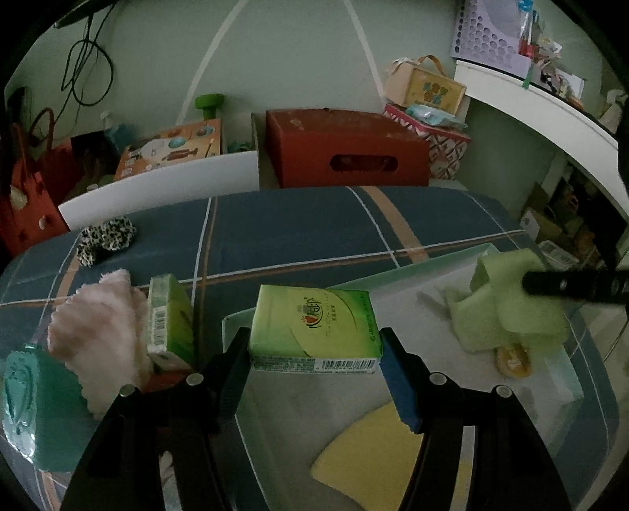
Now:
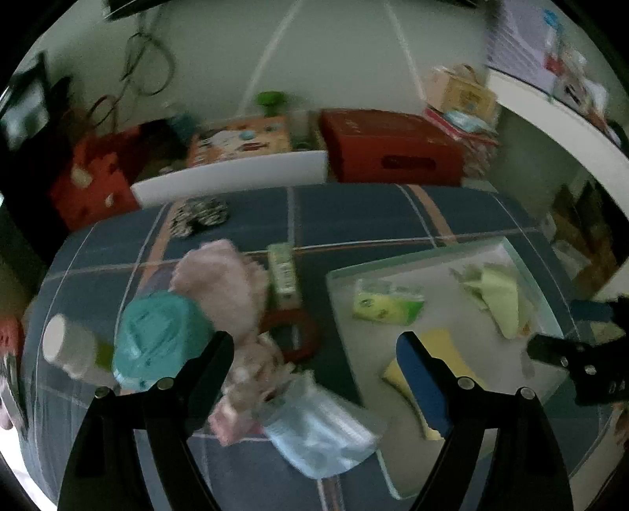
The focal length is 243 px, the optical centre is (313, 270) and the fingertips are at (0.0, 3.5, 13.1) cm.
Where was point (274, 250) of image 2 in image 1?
[152, 287]
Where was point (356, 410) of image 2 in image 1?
out of view
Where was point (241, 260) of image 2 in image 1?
[132, 298]
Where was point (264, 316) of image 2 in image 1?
[149, 376]
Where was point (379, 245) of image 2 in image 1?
[320, 266]
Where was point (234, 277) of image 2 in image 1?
[120, 322]
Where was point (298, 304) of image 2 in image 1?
[183, 364]
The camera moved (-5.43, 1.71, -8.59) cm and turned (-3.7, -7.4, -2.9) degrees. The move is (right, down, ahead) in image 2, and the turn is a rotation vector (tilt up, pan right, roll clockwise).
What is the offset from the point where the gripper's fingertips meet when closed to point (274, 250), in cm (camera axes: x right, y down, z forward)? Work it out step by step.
Same point in image 1: (152, 287)
Lens distortion: too large to triangulate
Estimated depth ≈ 24.9 cm
Right of the camera = (x - centre x) · depth / focal length = (274 - 313) · 24.9 / 243 = -4.0 cm
Down from the camera = (y - centre y) · depth / focal length = (250 - 270) · 24.9 / 243 = -2.0 cm
Offset = (right, down, depth) - fingertips = (-4.0, -2.0, 24.9) - (0.0, 3.5, 13.1) = (-4.0, -5.5, 11.8) cm
Between the fingers? no
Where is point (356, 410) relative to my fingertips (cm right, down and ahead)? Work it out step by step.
Same point in image 1: out of view, so can't triangulate
Estimated depth ≈ 15.4 cm
Right of the camera ≈ 3.2 cm
Down from the camera ≈ 10.2 cm
Offset = (right, down, depth) - fingertips = (3.2, 10.2, 15.4) - (0.0, 3.5, 13.1) = (3.2, 6.7, 2.3) cm
Between the fingers? no
